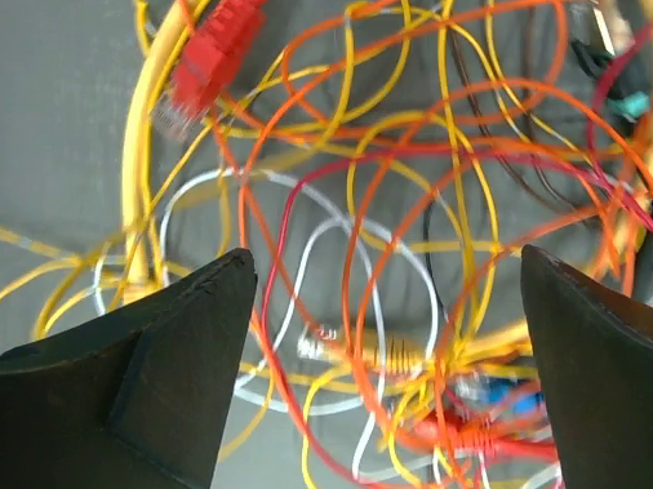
### Treating the picture as a map oriented with south at the top, which is further south: the yellow plug located at (401, 358) or the red plug located at (208, 47)?
the red plug

### If you average the pixel positions of the yellow plug located at (401, 358) and the red plug located at (208, 47), is the result to the left or right of the yellow plug located at (401, 358)?
left

### If pixel rows were numbered from the bottom of the photo upward, which of the red plug located at (208, 47) or the yellow plug located at (401, 358) would sit on a higher-numbered row?
the red plug

